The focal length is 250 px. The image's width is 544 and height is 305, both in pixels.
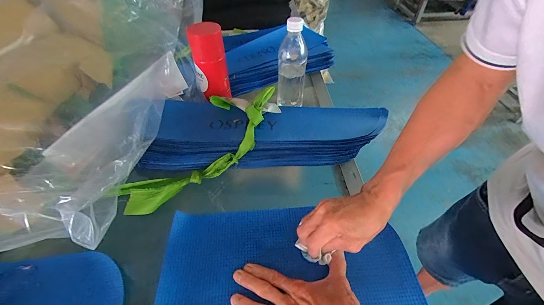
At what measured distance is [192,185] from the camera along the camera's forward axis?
0.450 meters

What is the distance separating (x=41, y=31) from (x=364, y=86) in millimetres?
1719

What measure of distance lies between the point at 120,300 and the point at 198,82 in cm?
39.4

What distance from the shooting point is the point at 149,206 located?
412mm

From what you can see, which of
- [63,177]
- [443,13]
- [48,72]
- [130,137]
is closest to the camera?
[63,177]

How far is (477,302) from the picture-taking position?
804 mm

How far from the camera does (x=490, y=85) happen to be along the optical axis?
300 millimetres

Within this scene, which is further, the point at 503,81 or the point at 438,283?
the point at 438,283

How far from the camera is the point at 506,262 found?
415mm

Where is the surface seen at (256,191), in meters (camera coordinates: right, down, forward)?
(-0.050, 0.127, 0.800)

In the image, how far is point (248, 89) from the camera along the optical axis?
0.636m

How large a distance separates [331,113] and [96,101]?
50.3 cm

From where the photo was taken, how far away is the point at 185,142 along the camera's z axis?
1.393ft

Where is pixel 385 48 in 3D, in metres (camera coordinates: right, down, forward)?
(0.922, -0.844, 1.993)

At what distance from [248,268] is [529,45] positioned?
389mm

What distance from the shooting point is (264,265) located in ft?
1.186

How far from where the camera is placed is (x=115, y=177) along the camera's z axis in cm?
32.7

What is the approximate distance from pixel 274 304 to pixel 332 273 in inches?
3.41

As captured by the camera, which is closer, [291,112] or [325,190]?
[291,112]

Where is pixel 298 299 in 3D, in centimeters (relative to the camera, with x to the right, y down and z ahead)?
(3.3, 18.4, 30.7)

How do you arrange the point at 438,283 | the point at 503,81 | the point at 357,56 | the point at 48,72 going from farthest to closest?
the point at 357,56 > the point at 438,283 > the point at 48,72 > the point at 503,81

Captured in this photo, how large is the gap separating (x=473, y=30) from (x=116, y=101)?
0.537m

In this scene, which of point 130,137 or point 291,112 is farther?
point 291,112
